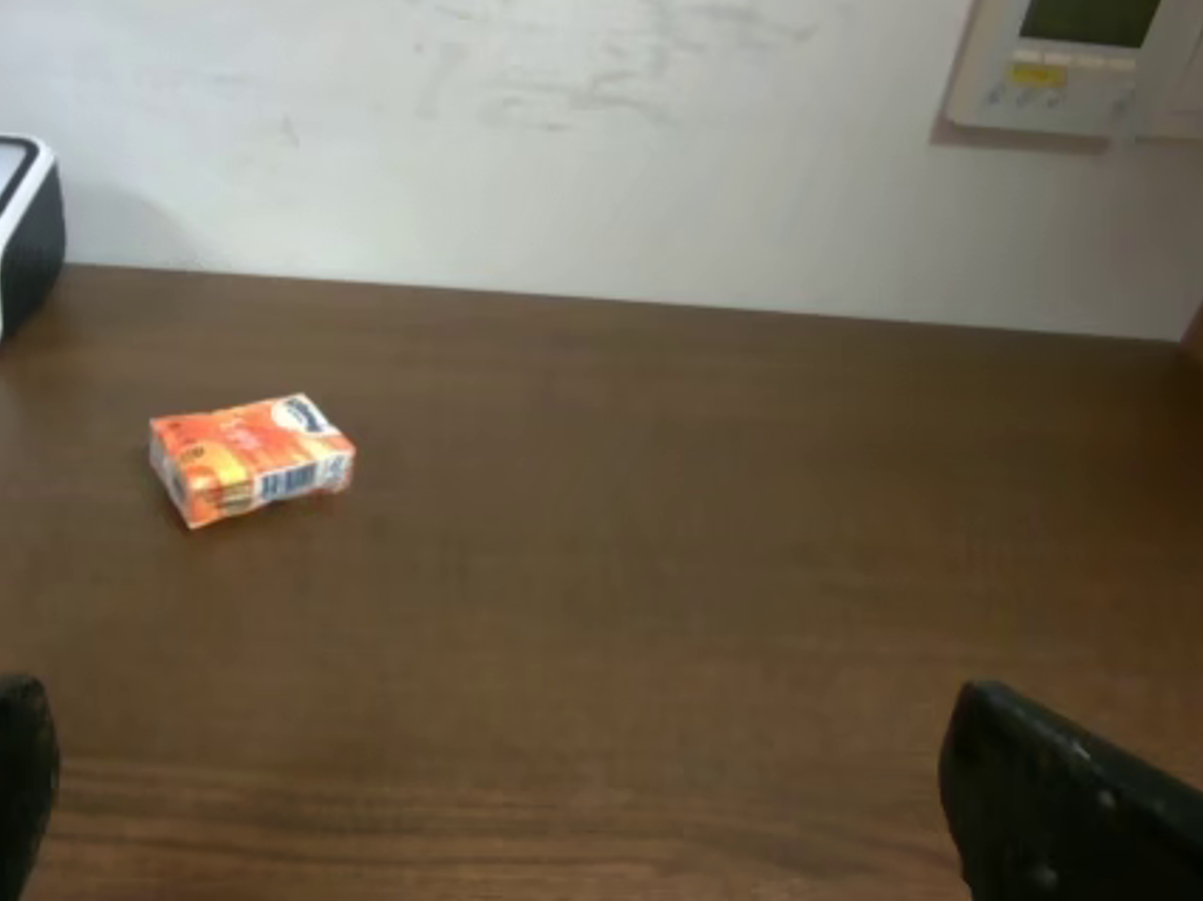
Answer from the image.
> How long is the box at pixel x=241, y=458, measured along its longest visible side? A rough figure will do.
Judging from the image, the box at pixel x=241, y=458 is about 3 inches long.
